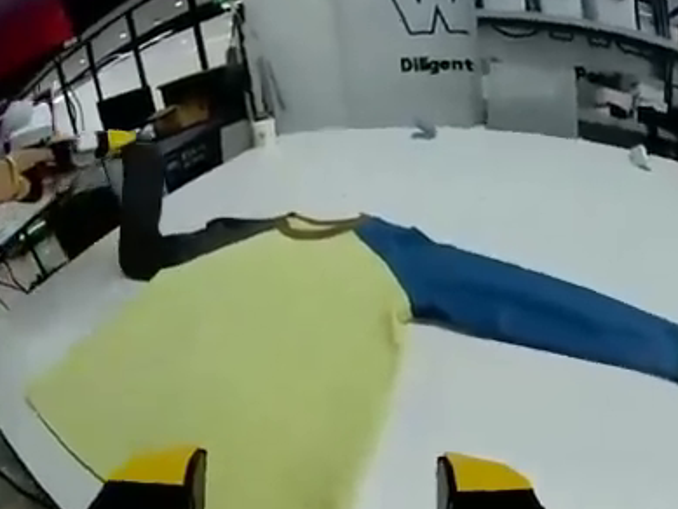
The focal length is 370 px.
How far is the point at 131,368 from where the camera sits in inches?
11.61

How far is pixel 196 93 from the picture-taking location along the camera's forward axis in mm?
2302

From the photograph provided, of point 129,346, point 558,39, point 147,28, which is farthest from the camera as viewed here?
point 147,28

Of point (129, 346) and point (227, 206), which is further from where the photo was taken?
point (227, 206)

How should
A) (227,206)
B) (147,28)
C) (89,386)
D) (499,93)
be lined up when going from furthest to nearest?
(147,28)
(499,93)
(227,206)
(89,386)

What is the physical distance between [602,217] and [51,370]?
0.764 m

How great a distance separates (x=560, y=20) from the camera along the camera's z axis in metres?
1.436

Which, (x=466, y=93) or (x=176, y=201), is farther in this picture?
(x=466, y=93)

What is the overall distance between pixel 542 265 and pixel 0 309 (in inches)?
32.22

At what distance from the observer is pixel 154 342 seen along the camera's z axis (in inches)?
12.77

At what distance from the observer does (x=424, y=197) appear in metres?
0.562

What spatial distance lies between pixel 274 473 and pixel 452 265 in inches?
10.81

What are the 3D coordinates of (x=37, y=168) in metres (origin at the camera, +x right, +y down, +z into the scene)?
(-0.416, -0.135, 0.379)

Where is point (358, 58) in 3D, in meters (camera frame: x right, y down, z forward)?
(0.170, -1.508, 2.541)

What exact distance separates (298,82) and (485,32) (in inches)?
56.28

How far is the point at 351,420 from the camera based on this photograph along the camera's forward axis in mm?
236

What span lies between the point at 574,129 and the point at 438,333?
172.1cm

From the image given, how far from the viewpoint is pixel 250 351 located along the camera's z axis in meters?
0.306

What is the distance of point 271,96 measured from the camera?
2.615 meters

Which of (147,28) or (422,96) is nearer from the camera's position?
(422,96)

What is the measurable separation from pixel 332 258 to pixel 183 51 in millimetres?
4075

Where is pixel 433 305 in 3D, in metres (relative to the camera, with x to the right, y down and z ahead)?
(0.086, 0.046, 0.327)

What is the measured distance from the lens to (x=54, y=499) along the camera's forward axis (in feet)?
0.560
